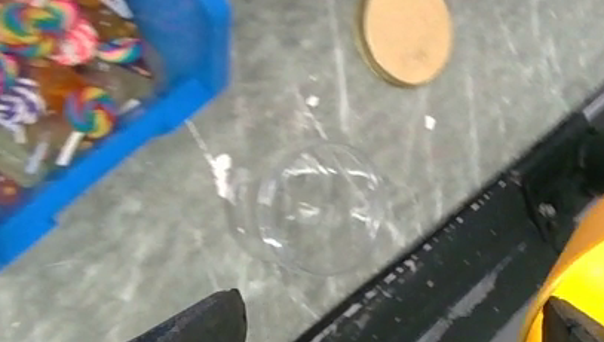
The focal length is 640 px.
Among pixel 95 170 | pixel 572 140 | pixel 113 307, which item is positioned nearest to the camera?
pixel 95 170

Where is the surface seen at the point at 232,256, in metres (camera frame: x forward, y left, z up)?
(0.424, 0.043, -0.056)

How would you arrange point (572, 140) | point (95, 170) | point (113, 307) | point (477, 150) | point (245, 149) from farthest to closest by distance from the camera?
point (572, 140) → point (477, 150) → point (245, 149) → point (113, 307) → point (95, 170)

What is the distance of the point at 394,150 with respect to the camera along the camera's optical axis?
1.606 ft

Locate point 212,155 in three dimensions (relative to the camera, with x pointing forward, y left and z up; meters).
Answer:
(0.419, 0.053, 0.009)

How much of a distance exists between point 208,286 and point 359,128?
156 mm

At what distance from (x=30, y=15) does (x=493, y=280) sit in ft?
1.29

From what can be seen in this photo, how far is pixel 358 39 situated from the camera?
471 millimetres

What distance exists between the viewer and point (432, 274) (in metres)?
0.51

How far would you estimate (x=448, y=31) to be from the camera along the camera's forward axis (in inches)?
19.77

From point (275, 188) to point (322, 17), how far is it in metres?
0.12

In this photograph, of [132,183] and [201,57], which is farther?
[132,183]

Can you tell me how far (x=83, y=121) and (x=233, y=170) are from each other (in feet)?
0.37

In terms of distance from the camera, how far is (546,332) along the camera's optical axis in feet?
0.43

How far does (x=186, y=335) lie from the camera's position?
11.6 centimetres

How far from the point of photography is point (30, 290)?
368 mm

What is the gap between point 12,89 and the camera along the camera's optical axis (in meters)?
0.34

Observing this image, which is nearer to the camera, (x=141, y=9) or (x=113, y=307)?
(x=141, y=9)

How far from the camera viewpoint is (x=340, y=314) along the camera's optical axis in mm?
470

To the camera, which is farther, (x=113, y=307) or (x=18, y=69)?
(x=113, y=307)

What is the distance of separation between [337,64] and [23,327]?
25.6 centimetres

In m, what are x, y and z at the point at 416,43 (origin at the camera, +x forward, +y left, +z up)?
(0.486, -0.087, 0.095)

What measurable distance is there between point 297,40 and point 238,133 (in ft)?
0.25
